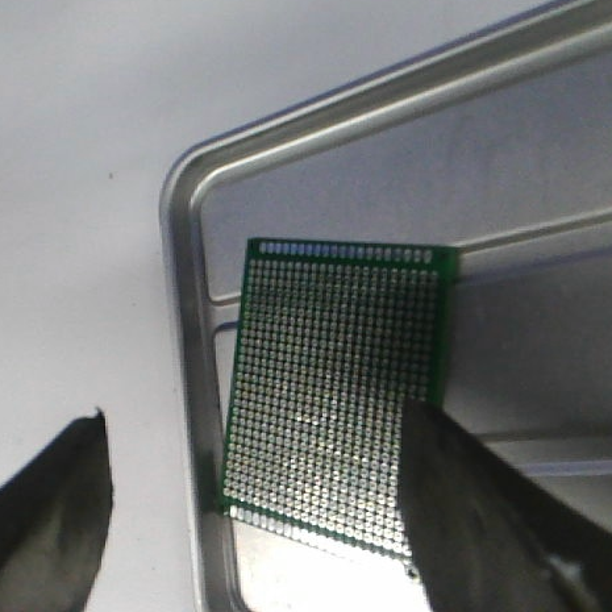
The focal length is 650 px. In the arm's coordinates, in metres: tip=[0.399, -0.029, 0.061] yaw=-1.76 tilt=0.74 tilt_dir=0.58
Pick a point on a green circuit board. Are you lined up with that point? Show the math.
Green circuit board: at (342, 338)
Where the gripper would land if lowered straight down: (375, 434)
Error right in the picture: about -0.008 m
Error up in the picture: about 0.024 m
Picture right, in the arm's axes = (cos(yaw), sin(yaw)) = (cos(-1.76), sin(-1.76)) = (-0.188, -0.982)
Picture up, in the arm's axes = (-sin(yaw), cos(yaw)) = (0.982, -0.188)
Move = error right * picture right + error up * picture up = -0.008 * (-0.188, -0.982) + 0.024 * (0.982, -0.188) = (0.025, 0.003) m
Goal = tip + move = (0.399, -0.029) + (0.025, 0.003) = (0.424, -0.026) m
Length of the move = sqrt(0.025^2 + 0.003^2) = 0.025 m
Lined up (within 0.02 m)? 0.025 >= 0.02, so no
